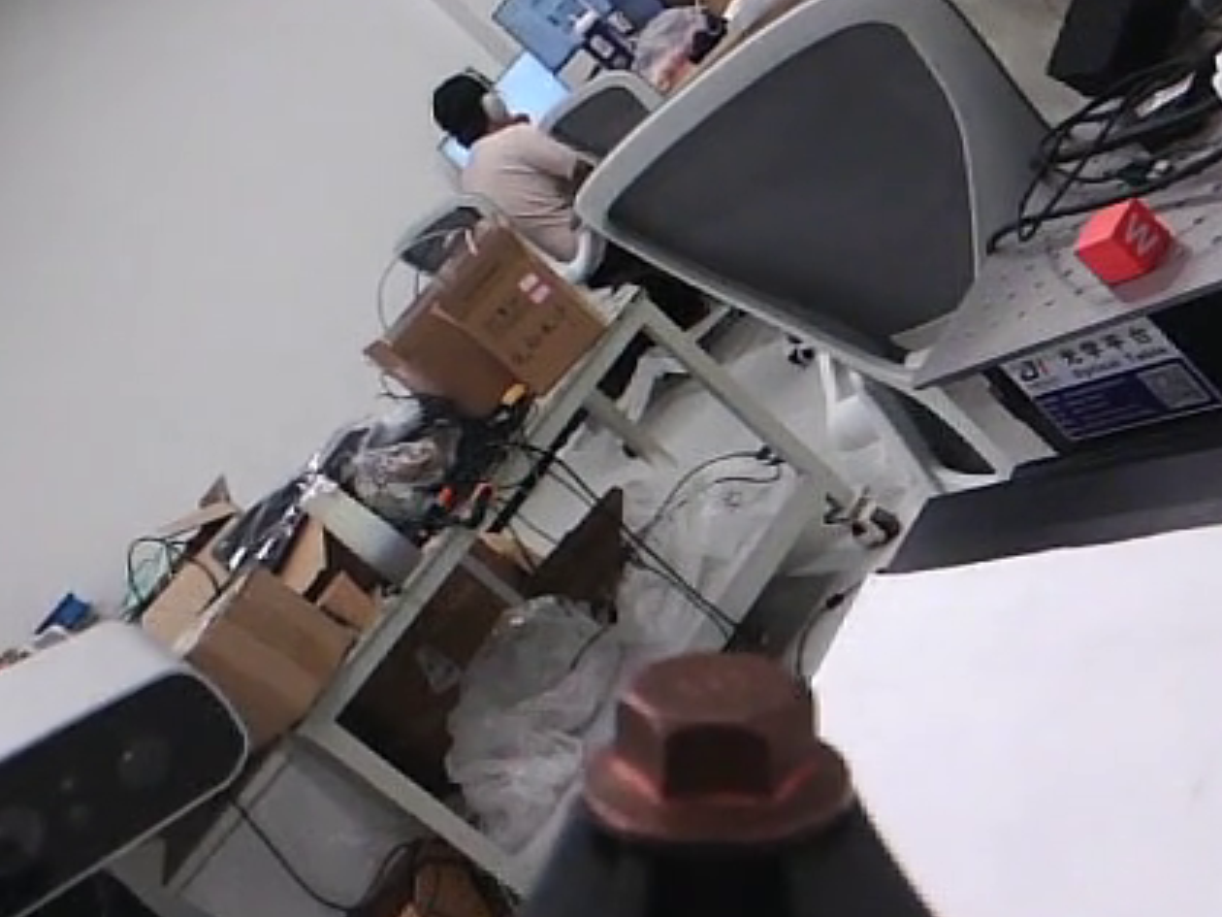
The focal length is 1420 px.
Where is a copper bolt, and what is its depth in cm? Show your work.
Position in the image: (717, 761)
Edge pixels: (606, 749), (830, 749)
Size in the image = 830 - 606 = 224 px
Actual size ≈ 1.7 cm
Depth = focal length * actual size / size in the image = 1420 * 1.7 / 224 = 10.8 cm
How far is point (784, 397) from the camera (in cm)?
300.9
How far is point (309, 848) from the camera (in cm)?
207.6
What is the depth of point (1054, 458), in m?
0.82
